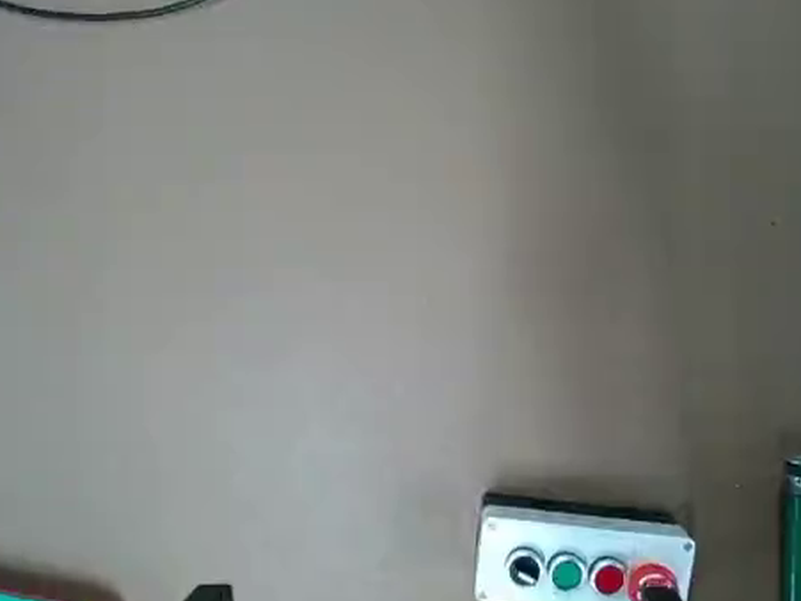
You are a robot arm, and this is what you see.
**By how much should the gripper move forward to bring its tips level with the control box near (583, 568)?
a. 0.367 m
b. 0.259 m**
a

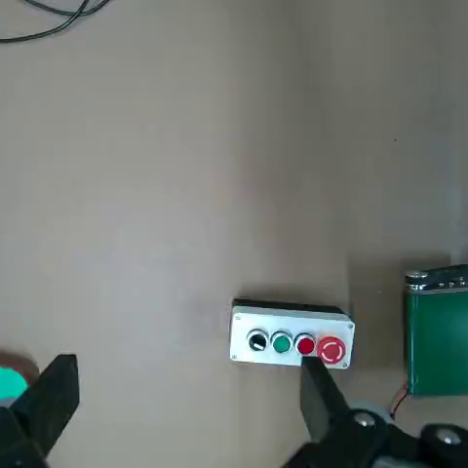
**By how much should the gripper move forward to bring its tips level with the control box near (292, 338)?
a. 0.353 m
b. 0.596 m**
a

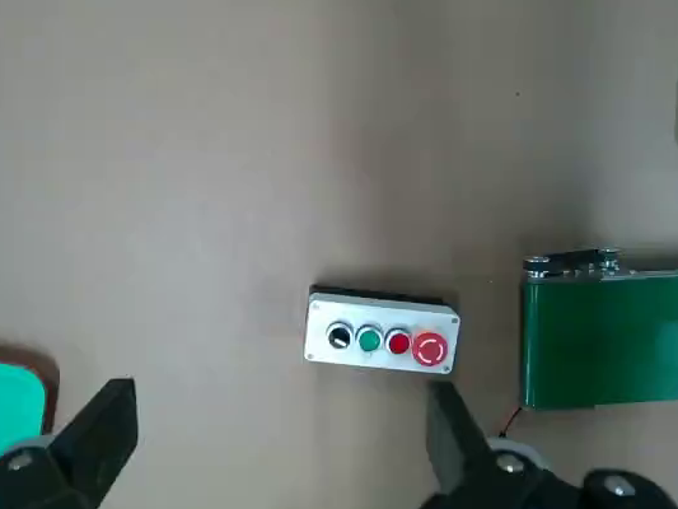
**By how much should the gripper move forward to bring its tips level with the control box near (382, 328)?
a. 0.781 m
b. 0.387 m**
b

